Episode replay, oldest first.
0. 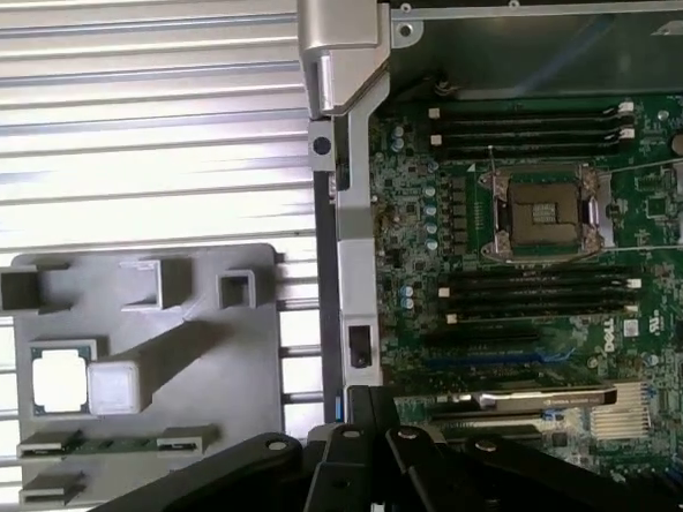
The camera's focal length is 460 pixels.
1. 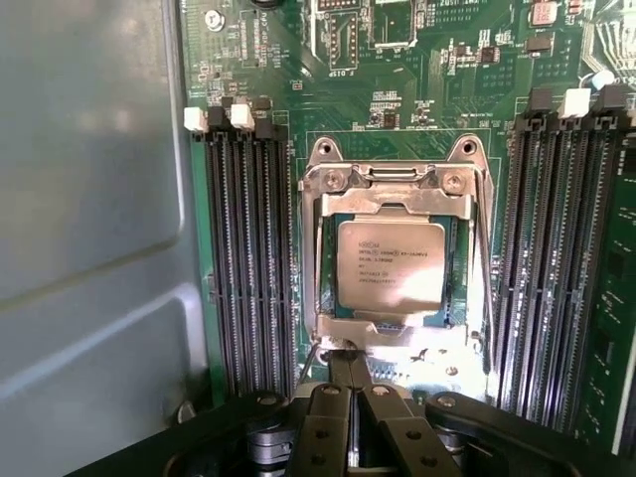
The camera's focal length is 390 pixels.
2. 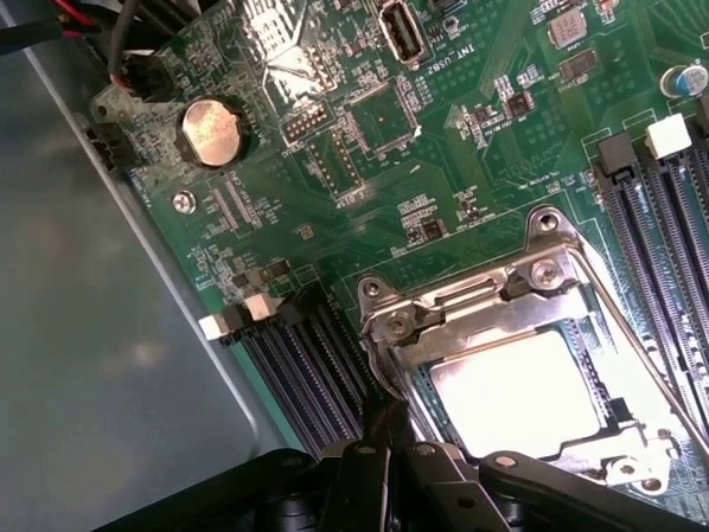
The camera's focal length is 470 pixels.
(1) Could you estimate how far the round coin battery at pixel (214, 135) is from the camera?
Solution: The depth is 144 mm.
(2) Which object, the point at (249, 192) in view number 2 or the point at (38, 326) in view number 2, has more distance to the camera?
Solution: The point at (249, 192) in view number 2, I'd say.
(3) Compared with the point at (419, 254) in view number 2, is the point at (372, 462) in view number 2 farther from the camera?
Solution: no
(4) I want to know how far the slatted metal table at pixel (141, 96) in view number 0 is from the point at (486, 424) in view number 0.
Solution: Looks like 386 mm.
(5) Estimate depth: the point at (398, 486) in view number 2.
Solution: The point at (398, 486) in view number 2 sits about 108 mm away.
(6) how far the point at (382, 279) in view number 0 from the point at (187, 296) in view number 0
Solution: Looks like 158 mm.
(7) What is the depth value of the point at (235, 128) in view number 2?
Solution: Its depth is about 141 mm.
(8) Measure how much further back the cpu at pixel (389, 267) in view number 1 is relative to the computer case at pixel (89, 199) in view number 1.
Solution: The gap is 31 mm.
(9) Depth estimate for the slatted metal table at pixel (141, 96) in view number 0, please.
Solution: It's 370 mm away.
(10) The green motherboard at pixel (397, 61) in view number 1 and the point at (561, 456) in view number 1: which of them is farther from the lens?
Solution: The green motherboard at pixel (397, 61) in view number 1, it's more distant.
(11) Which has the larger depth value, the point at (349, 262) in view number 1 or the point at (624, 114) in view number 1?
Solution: The point at (349, 262) in view number 1 is further.
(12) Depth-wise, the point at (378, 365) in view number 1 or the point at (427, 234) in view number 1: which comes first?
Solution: The point at (427, 234) in view number 1 is closest.
